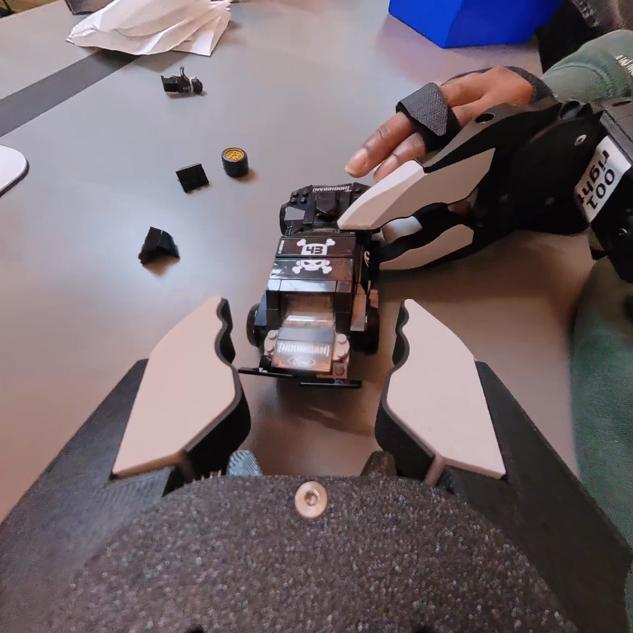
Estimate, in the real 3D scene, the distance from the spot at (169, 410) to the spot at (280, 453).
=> about 10.1 centimetres
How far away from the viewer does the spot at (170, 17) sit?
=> about 34.0 centimetres
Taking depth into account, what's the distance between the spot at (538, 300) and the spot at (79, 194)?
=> about 40.1 centimetres
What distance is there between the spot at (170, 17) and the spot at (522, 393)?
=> about 57.0 centimetres
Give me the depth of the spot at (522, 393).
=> about 18.6 centimetres
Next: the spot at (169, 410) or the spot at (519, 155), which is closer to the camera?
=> the spot at (169, 410)
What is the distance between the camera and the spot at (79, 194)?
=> about 22.4 centimetres
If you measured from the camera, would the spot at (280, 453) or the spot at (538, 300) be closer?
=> the spot at (280, 453)
